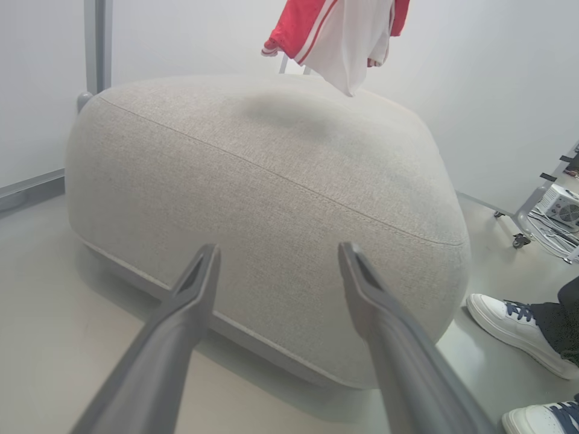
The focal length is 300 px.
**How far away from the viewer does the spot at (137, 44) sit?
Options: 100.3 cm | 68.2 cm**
68.2 cm

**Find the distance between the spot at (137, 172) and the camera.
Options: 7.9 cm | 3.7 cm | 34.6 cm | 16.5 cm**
34.6 cm

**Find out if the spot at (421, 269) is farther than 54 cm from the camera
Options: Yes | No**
No

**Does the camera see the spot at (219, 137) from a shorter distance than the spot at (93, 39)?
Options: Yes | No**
Yes

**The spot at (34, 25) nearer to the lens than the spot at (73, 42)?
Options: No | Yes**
Yes

